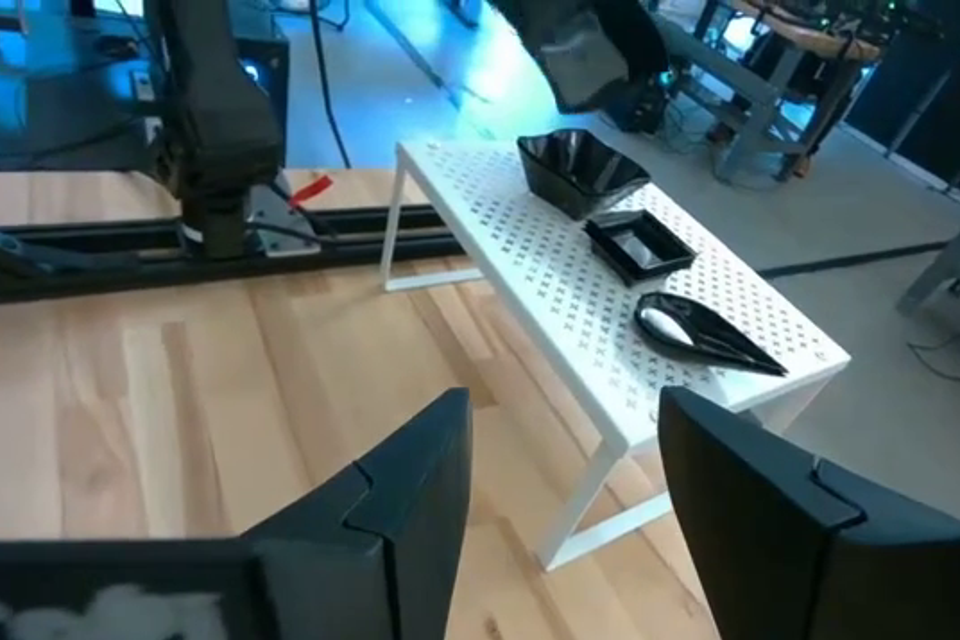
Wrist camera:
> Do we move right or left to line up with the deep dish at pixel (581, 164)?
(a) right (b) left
a
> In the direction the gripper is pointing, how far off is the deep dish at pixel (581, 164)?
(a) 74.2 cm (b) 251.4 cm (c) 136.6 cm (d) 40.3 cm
d
